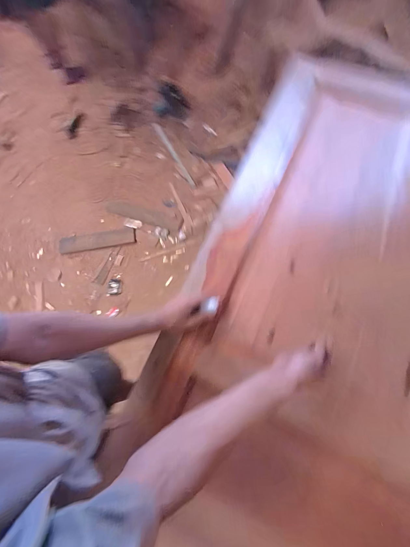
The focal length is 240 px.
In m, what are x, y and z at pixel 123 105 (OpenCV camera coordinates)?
(-0.695, -1.435, 2.035)

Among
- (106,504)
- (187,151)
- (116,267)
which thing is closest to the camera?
(106,504)

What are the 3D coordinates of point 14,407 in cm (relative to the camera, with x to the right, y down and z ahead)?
(-23.8, 16.8, 29.8)

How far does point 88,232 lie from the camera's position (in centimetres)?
172.3

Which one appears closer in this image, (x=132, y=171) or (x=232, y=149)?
(x=232, y=149)

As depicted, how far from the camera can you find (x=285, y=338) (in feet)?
1.79

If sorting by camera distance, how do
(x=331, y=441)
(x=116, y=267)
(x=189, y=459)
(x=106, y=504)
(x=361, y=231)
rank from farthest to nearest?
1. (x=116, y=267)
2. (x=361, y=231)
3. (x=331, y=441)
4. (x=189, y=459)
5. (x=106, y=504)

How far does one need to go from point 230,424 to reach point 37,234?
6.569 feet

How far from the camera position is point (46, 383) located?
0.48 m

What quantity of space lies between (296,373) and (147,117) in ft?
7.30

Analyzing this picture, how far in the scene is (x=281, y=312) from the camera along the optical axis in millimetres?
570

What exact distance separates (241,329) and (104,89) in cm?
254.8

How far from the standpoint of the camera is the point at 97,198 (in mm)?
1848

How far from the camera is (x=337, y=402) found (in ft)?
1.60

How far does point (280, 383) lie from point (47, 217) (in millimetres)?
2102

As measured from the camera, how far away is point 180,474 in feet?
0.98

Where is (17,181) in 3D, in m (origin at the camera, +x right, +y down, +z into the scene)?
(-1.590, -0.775, 2.022)

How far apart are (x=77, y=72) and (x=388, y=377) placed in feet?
9.71

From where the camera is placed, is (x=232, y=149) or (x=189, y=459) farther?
(x=232, y=149)

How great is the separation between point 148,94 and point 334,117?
73.84 inches

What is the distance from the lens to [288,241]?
71.5cm

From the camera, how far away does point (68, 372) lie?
560mm

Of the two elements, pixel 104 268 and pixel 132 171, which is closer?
pixel 104 268
